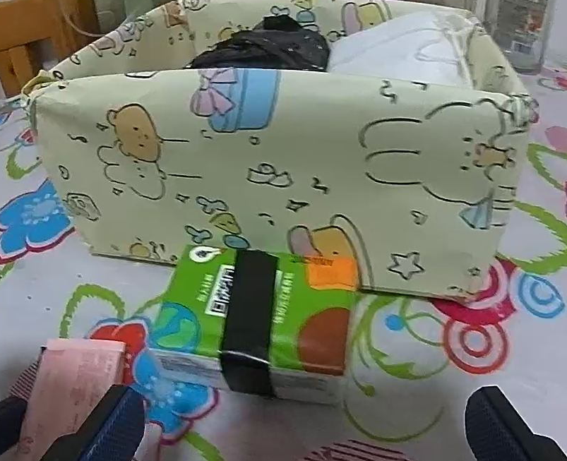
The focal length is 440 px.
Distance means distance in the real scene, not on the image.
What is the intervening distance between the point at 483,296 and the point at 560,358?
47mm

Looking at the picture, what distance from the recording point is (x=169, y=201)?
6.68 inches

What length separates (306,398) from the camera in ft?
0.485

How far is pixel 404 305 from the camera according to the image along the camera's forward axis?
0.598 ft

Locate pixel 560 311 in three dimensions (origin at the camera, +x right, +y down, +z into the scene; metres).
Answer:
(0.130, 0.036, 0.172)

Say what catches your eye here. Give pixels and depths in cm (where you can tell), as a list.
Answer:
- box [287, 170]: 14.8 cm
- glass jar [520, 1]
- tissue pack [258, 325]: 14.9 cm

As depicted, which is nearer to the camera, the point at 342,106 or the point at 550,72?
the point at 342,106

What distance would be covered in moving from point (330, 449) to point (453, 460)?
44 millimetres

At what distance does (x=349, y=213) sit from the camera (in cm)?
15.6

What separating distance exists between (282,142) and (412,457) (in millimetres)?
116

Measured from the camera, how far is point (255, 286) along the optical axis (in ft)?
0.528

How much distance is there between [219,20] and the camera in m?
0.260

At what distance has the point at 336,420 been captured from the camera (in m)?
0.145

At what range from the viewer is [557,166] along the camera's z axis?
26.5 centimetres

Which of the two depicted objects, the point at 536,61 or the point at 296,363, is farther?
the point at 536,61

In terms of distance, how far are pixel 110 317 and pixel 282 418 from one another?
9.4cm

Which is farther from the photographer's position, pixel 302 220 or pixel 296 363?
pixel 302 220

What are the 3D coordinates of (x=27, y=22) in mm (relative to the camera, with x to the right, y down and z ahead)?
(-420, -352, 567)
